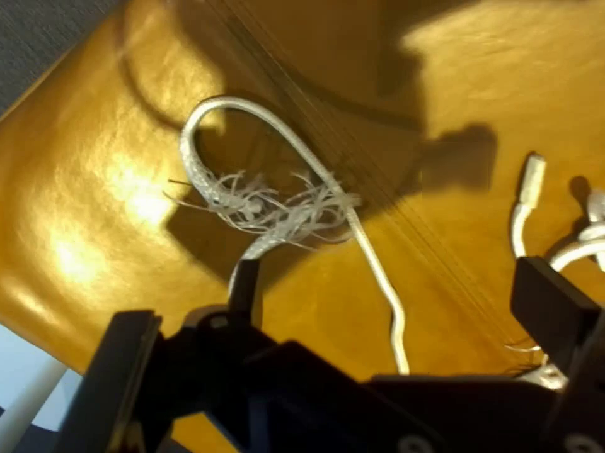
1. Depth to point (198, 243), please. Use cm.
26.7 centimetres
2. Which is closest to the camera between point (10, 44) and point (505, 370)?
point (505, 370)
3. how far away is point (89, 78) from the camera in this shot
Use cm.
23.5 centimetres
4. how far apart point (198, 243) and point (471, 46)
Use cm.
17.7 centimetres
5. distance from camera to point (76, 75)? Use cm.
23.5 centimetres
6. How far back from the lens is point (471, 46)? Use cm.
22.2 centimetres
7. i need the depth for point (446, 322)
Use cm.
28.5 centimetres
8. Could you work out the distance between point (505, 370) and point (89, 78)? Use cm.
29.9 centimetres
